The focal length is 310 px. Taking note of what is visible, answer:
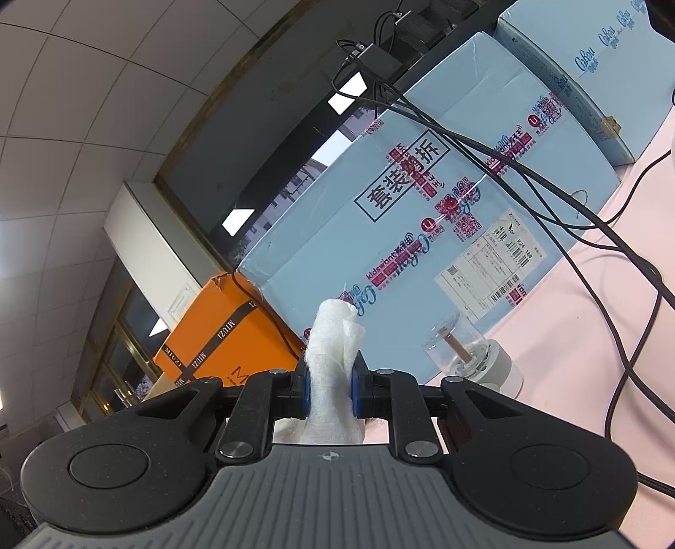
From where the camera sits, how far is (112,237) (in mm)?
2232

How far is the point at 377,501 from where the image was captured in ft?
0.140

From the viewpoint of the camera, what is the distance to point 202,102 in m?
2.141

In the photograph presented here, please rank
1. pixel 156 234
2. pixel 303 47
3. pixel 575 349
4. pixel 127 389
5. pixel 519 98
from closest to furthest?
pixel 575 349, pixel 519 98, pixel 156 234, pixel 303 47, pixel 127 389

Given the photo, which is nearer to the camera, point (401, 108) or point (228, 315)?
point (401, 108)

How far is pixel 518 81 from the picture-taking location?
29.5 cm

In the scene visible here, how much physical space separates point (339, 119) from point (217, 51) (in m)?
1.992

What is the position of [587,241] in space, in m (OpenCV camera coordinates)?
(0.281, -0.045, 0.255)

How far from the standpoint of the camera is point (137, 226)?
7.007ft

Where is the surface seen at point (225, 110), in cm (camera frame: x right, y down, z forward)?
(-92.3, -153.9, 242.1)

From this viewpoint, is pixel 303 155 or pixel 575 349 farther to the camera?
pixel 303 155

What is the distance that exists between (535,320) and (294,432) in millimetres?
294

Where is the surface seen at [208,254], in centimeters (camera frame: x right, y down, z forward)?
(-96.4, -22.5, 240.7)

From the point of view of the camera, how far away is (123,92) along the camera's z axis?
1448mm

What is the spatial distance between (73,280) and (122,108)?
5.959 feet

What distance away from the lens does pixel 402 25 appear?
1.108 ft

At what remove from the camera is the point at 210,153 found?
2796mm

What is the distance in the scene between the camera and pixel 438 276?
1.210 feet

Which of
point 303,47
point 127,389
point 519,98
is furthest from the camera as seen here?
point 127,389

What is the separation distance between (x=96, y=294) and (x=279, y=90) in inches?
118.06

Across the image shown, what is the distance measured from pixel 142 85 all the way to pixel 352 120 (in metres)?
2.575

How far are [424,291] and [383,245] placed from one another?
0.075 meters

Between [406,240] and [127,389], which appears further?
[127,389]
